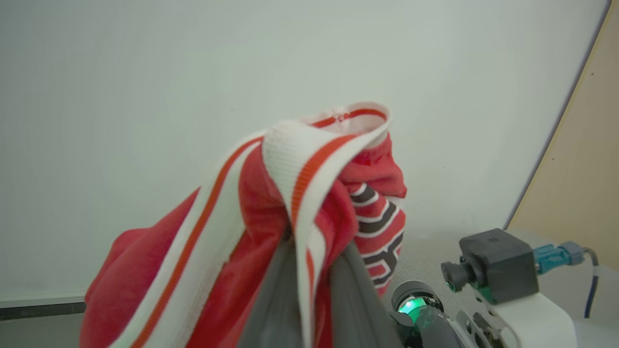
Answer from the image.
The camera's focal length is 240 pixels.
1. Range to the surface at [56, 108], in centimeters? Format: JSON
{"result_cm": 46.2}
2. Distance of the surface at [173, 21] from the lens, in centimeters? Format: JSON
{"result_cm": 49.2}
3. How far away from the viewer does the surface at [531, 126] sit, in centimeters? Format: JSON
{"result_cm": 117.1}
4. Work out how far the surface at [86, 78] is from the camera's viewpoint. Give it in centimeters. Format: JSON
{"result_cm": 46.6}
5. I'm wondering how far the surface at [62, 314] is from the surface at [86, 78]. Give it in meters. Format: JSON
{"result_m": 0.630}
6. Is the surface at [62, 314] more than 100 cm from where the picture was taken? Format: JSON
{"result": false}
